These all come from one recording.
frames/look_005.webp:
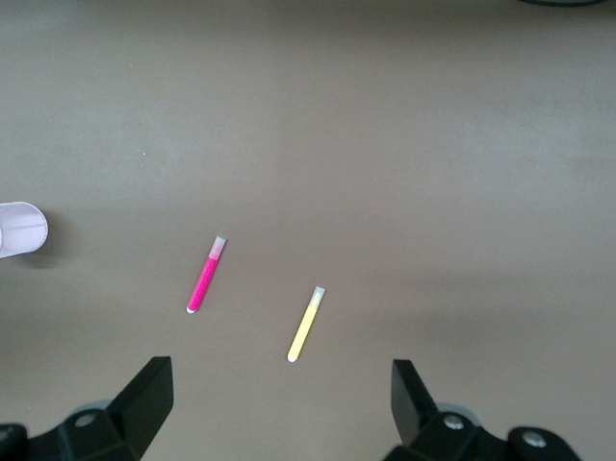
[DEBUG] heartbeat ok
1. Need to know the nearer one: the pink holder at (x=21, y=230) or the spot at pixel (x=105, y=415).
spot at pixel (x=105, y=415)
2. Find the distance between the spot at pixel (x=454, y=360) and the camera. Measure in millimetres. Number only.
625
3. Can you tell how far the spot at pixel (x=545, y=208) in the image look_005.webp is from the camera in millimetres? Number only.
600
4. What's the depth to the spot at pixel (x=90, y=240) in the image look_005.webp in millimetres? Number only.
594
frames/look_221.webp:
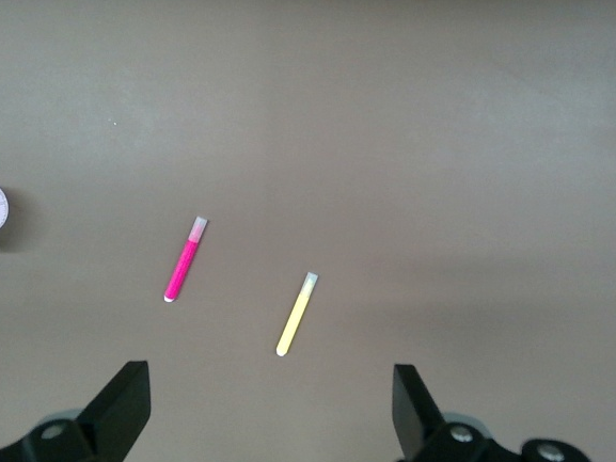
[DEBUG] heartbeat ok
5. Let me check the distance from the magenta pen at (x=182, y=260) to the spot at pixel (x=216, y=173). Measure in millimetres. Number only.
135
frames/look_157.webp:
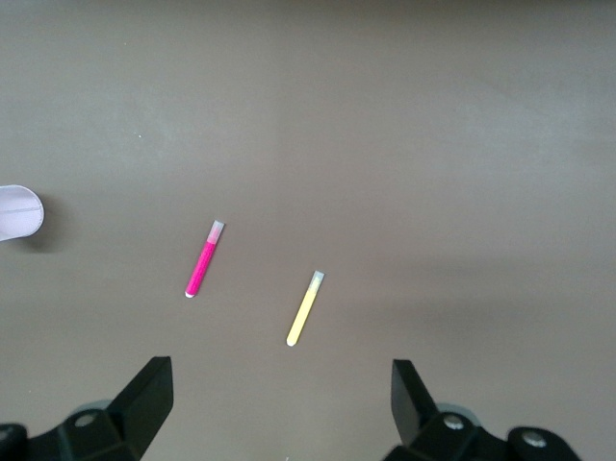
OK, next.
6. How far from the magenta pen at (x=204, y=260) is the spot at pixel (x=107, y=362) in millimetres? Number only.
245
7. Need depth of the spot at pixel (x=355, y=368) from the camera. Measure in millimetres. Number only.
630
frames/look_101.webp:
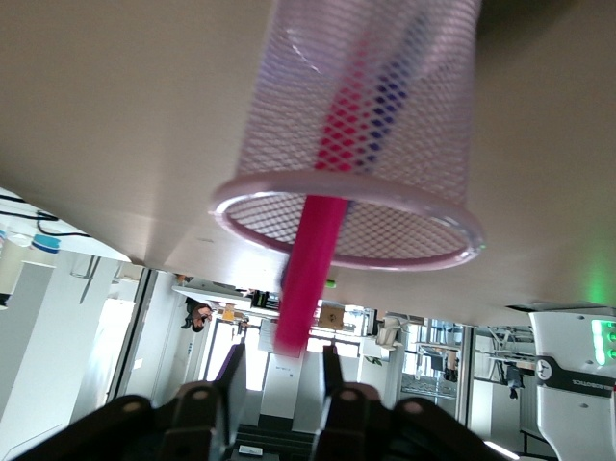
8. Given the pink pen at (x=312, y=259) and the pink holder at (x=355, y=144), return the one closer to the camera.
pink holder
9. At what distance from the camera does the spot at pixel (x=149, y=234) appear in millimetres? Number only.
694
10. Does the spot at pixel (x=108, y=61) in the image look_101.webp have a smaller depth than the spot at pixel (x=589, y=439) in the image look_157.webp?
yes
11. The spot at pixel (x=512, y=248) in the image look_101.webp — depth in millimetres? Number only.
396
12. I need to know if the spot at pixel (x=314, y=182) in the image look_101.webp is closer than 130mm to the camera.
yes
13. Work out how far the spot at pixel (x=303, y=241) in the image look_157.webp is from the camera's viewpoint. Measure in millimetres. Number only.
599
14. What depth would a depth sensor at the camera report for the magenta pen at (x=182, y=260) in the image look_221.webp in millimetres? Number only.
595
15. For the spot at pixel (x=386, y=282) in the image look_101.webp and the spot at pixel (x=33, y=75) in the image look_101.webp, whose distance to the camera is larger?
spot at pixel (x=386, y=282) in the image look_101.webp
